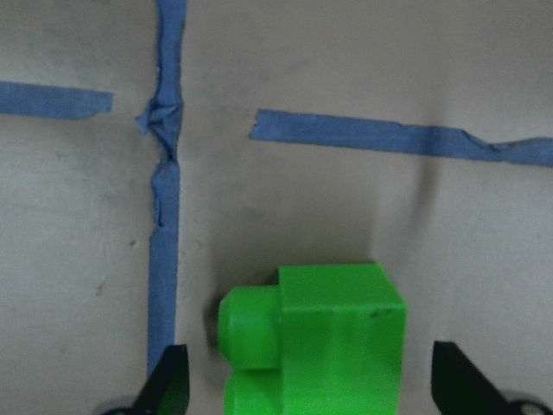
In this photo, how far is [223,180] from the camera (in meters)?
0.139

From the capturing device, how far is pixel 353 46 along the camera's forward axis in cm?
12.8

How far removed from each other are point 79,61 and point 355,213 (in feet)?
0.343

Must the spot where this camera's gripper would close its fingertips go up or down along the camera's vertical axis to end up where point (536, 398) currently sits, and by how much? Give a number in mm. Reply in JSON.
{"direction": "down", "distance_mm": 24}

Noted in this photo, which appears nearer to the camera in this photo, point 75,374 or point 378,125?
point 378,125

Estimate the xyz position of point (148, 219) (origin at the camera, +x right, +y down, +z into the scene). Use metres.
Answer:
(-0.047, 0.005, 0.142)

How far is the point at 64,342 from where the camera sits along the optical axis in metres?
0.154

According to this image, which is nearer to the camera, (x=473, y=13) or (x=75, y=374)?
(x=473, y=13)

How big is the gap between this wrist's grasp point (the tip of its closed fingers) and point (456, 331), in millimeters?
60

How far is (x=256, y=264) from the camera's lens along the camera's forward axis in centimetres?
14.9

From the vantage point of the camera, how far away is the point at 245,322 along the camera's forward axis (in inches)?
4.96

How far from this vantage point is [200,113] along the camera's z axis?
132mm

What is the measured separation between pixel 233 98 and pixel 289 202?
1.58 inches

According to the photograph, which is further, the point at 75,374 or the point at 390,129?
the point at 75,374

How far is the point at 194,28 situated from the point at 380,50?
6.0cm

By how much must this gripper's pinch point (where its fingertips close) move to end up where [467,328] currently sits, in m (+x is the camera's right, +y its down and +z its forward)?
(0.064, -0.010, 0.001)

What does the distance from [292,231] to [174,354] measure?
58mm

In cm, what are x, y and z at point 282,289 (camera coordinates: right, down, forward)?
(0.0, 2.8, 13.2)

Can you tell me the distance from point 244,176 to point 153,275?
5.1 cm

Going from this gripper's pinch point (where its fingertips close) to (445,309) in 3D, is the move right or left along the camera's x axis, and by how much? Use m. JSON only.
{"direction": "right", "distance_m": 0.054}

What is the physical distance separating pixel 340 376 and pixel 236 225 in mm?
61

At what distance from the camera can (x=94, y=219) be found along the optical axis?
0.141 metres

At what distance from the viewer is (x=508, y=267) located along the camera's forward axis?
0.505 ft

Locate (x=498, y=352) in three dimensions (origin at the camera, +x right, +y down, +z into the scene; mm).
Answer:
(90, 61, 165)

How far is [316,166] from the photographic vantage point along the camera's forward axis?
139mm
